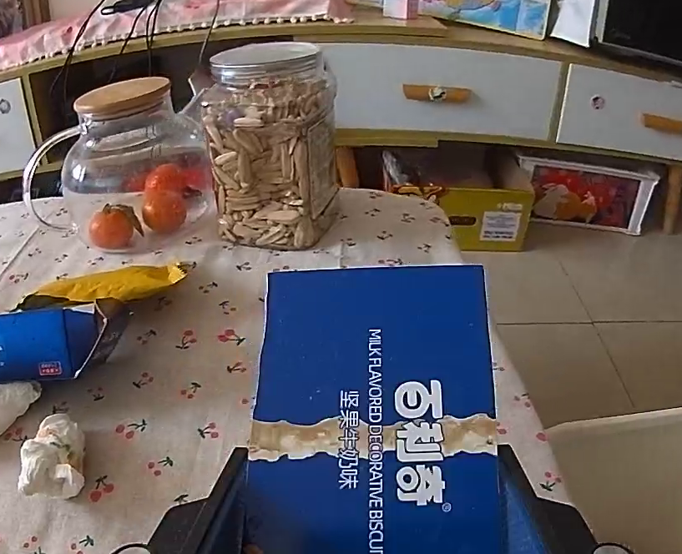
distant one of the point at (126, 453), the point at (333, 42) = the point at (333, 42)
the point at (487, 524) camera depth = 9 cm
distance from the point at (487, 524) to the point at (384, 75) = 89 cm
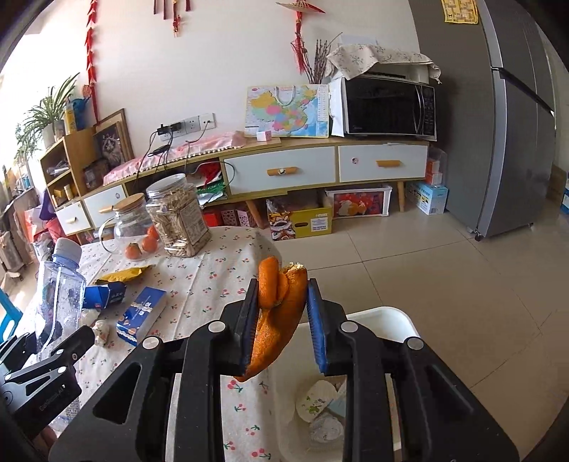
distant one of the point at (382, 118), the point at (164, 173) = the point at (164, 173)
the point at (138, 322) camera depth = 25 cm
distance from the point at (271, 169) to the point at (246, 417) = 87 cm
